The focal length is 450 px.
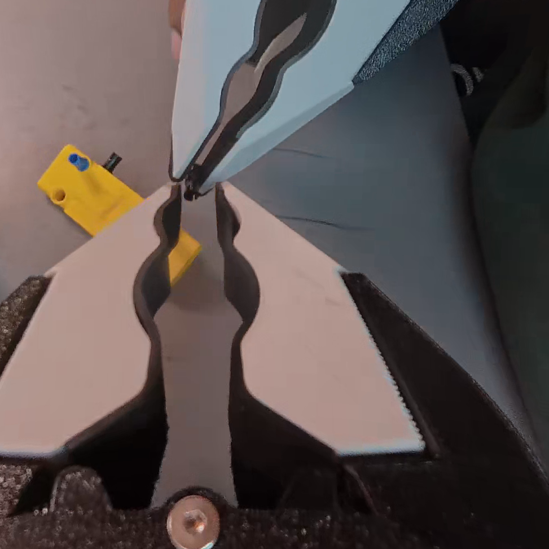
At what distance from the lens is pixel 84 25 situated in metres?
0.221

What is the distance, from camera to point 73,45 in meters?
0.215

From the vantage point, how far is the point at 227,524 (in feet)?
0.179

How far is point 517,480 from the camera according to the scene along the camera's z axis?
0.069 m

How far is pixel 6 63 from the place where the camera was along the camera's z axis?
0.662ft

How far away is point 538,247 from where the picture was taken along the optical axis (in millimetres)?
190

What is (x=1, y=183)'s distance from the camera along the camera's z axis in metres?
0.178

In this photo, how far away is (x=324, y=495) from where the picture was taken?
0.062 meters
